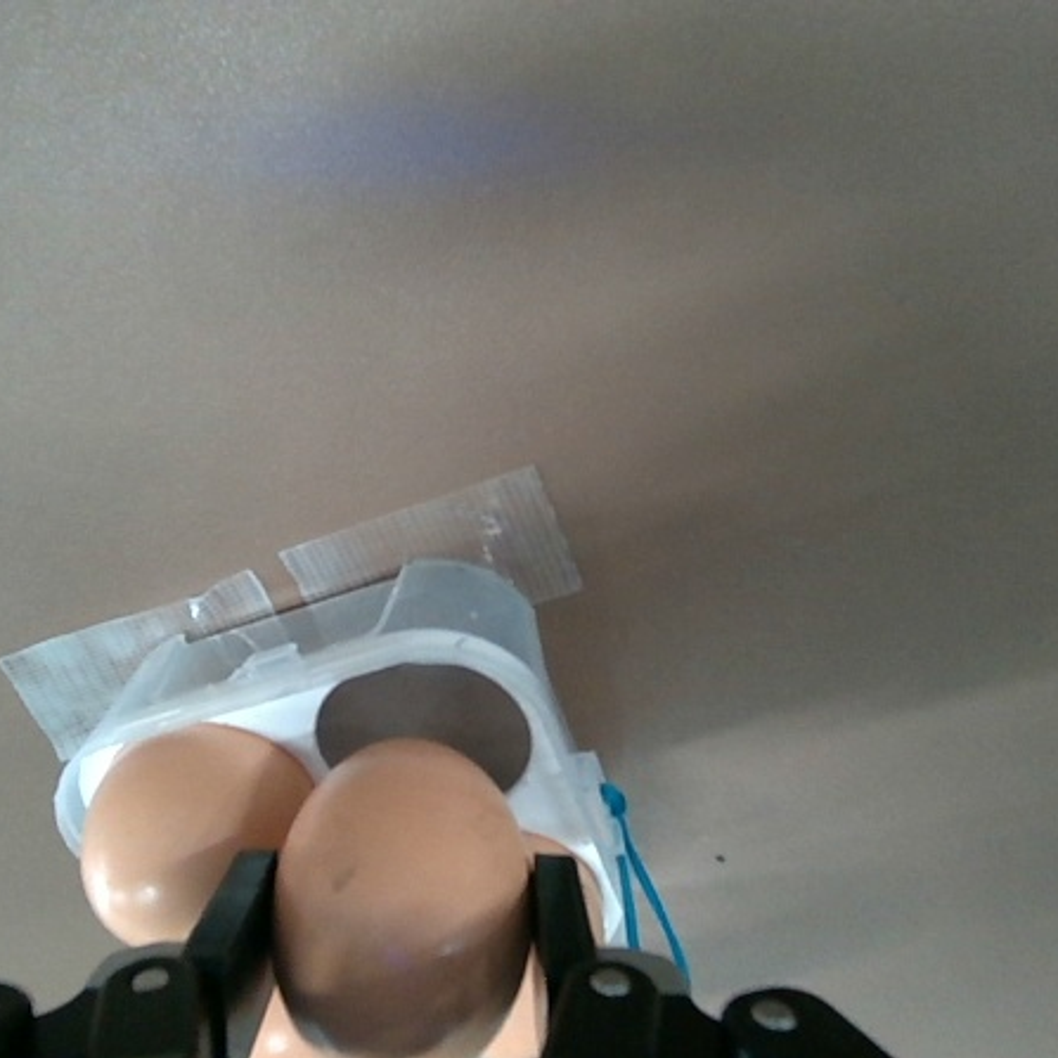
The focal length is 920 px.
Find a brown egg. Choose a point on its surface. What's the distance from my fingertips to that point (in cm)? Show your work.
Where the fingertips would meet: pixel (409, 905), depth ≈ 16.4 cm
Brown egg: pixel (197, 794), depth ≈ 15.8 cm
Forward = object depth - fingertip depth = 15.8 - 16.4 = -0.6 cm
Right of the fingertips ≈ -3.6 cm
Down from the fingertips ≈ -2.1 cm
Straight-line distance = √(forward² + right² + down²) = √((-0.6)² + (-3.6)² + (-2.1)²) = 4.2 cm
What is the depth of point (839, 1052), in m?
0.10
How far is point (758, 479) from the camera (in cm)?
18.1
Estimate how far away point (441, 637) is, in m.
0.16
